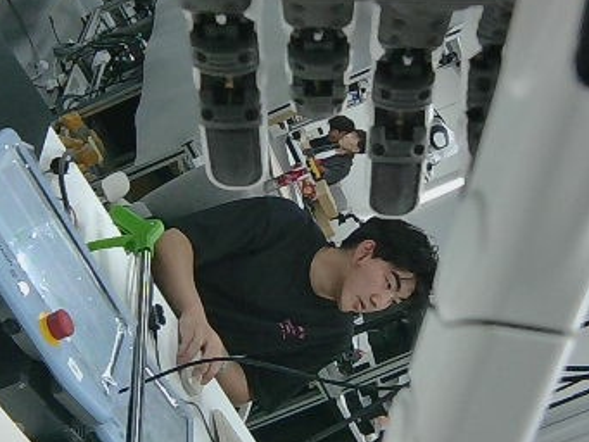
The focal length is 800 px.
Query: Judging by depth only, is pixel column 50, row 259 nearer to the viewer than pixel column 517, row 208?
Result: No
Query: What's the camera depth reading for pixel column 218, row 123?
Result: 208 mm, roughly.
Query: If I'm looking through this camera, how far away is pixel column 458, row 227?
Result: About 88 mm.
